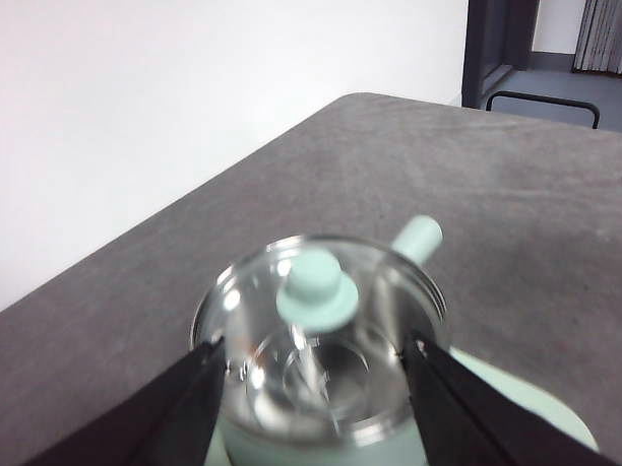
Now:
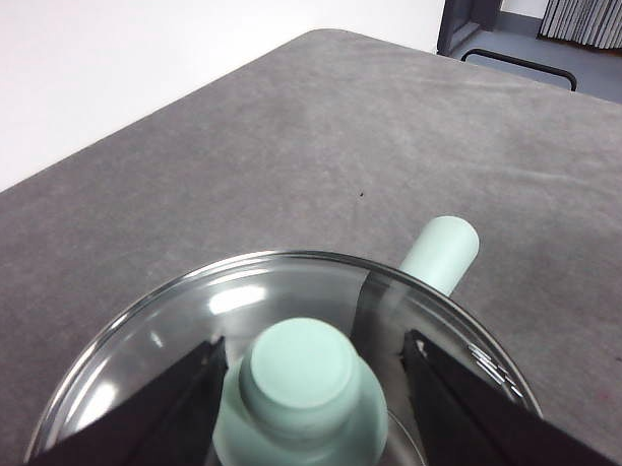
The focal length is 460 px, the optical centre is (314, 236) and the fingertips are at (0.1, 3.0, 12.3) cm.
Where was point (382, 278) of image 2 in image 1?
[371, 249]
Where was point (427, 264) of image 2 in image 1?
[405, 245]
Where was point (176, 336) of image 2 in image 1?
[263, 280]
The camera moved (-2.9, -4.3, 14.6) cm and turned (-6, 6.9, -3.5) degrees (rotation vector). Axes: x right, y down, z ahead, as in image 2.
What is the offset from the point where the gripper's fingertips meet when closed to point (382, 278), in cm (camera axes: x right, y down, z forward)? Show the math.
Match in image 1: (371, 249)
Lens distortion: small
With the camera's turn undone = (371, 249) rotated by (6, -6.9, 3.5) degrees = (316, 203)
Disparity in y = 203 - 278 = -75 px
Pixels from centre = 203 - 236 = -33 px
Depth = (focal length * move down - pixels from centre * move ahead) / disparity = (460 * (-4.3) - (-33) * 14.6) / (-75) = (-1978 - (-481.8)) / (-75) = -1496.2 / (-75) = 19.9 cm
Right of the camera = (x - centre x) * depth / focal length = (382 - 314) * 19.9 / 460 = 2.9 cm
Down from the camera = (y - centre y) * depth / focal length = (278 - 236) * 19.9 / 460 = 1.8 cm
From the fingertips = (right, down, depth) - fingertips = (2.9, 1.8, 19.9) - (0.1, 3.0, 12.3) = (2.8, -1.2, 7.6) cm
Between the fingers? no
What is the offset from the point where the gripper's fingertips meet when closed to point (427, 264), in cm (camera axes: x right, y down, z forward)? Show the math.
Match in image 1: (405, 245)
Lens distortion: small
With the camera's turn undone = (405, 245) rotated by (6, -6.9, 3.5) degrees = (349, 201)
Disparity in x = 349 - 427 = -78 px
Pixels from centre = 349 - 314 = 35 px
Depth = (focal length * move right - pixels from centre * move ahead) / disparity = (460 * (-2.9) - 35 * 14.6) / (-78) = (-1334 - 511) / (-78) = -1845 / (-78) = 23.7 cm
Right of the camera = (x - centre x) * depth / focal length = (427 - 314) * 23.7 / 460 = 5.8 cm
Down from the camera = (y - centre y) * depth / focal length = (264 - 236) * 23.7 / 460 = 1.4 cm
From the fingertips = (right, down, depth) - fingertips = (5.8, 1.4, 23.7) - (0.1, 3.0, 12.3) = (5.7, -1.6, 11.4) cm
Between the fingers? no
